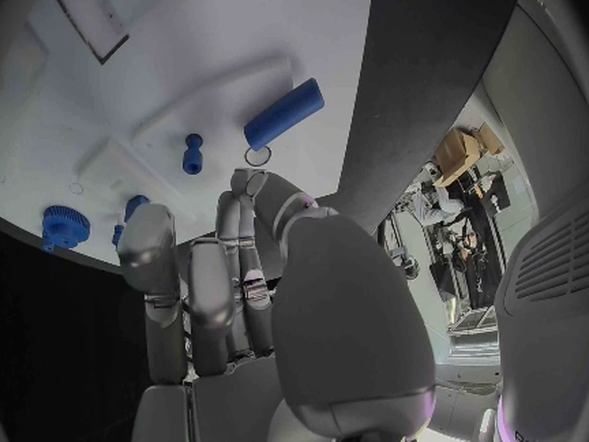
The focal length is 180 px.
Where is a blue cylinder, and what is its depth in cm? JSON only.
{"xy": [304, 98], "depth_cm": 9.3}
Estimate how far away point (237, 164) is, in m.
0.142
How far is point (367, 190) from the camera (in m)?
0.260
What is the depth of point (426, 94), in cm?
11.7
